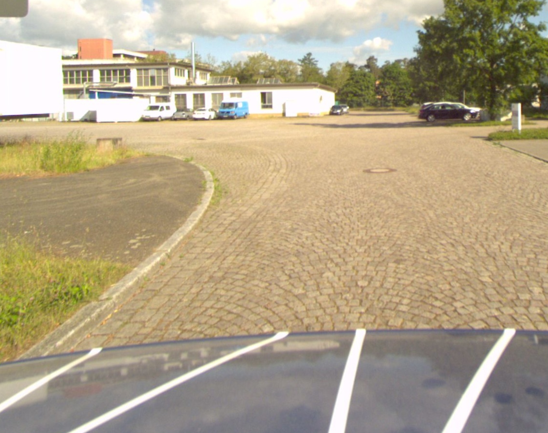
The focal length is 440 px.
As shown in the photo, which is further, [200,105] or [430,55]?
[200,105]

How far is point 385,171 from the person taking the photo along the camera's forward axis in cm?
1017

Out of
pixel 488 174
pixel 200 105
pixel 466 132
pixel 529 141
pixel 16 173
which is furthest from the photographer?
pixel 200 105

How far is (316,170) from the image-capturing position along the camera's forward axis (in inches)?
451

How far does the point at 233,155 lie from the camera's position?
16041mm

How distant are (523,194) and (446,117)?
2760 centimetres

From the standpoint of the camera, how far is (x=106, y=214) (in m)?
7.47

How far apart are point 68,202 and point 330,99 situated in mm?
62910

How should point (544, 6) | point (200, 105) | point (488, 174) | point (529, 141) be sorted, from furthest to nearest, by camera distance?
point (200, 105) → point (544, 6) → point (529, 141) → point (488, 174)

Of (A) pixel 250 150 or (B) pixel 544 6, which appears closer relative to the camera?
(A) pixel 250 150

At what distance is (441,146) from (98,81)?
56.4 m

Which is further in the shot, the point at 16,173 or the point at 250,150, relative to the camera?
the point at 250,150

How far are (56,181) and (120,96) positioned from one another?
4675cm

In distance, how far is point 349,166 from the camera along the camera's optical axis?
11955mm

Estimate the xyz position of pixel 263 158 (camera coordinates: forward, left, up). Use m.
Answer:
(14.59, 0.27, 1.88)

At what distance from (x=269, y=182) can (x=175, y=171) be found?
2.88 m

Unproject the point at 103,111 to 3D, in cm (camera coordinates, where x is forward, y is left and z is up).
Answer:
(5316, 1872, 1210)

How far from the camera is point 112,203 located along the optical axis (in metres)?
8.34

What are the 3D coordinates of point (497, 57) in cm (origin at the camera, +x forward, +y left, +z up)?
(2207, -1269, 877)

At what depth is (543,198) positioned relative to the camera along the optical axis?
6.68 meters

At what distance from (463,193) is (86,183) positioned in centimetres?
796

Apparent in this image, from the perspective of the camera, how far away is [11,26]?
3.68 metres

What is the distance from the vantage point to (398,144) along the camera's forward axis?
52.7 ft
